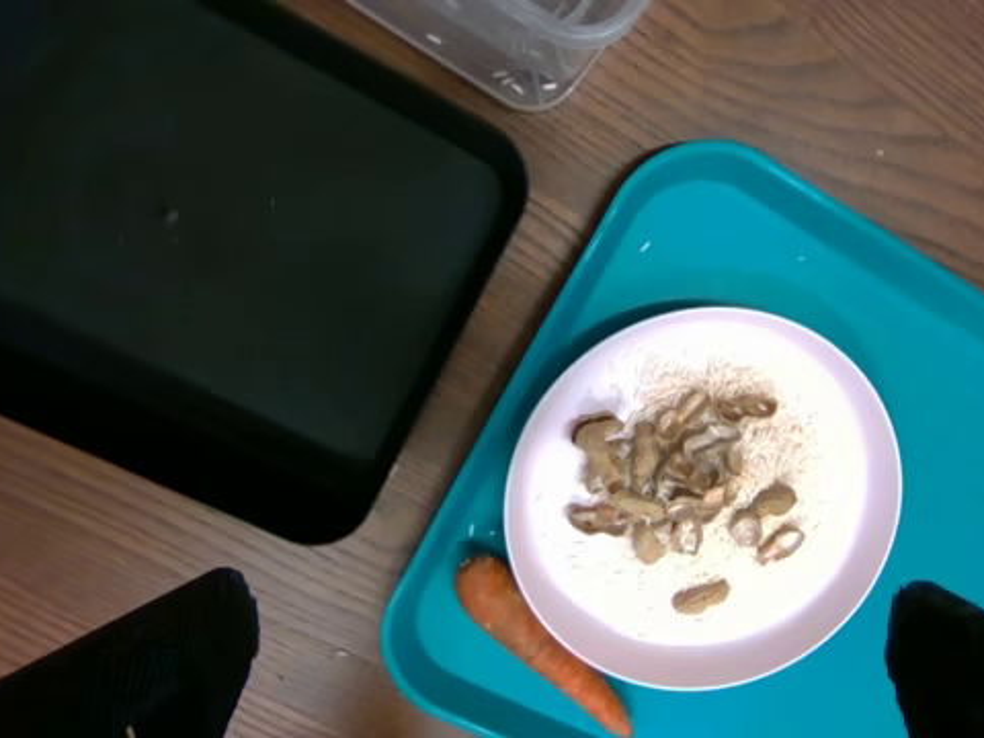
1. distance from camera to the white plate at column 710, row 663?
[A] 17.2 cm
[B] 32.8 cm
B
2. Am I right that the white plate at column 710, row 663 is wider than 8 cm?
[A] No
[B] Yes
B
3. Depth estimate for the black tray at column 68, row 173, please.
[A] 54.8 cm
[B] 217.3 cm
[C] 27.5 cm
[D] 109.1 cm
C
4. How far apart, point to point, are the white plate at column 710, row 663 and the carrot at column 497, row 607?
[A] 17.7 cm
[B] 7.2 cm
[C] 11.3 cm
C
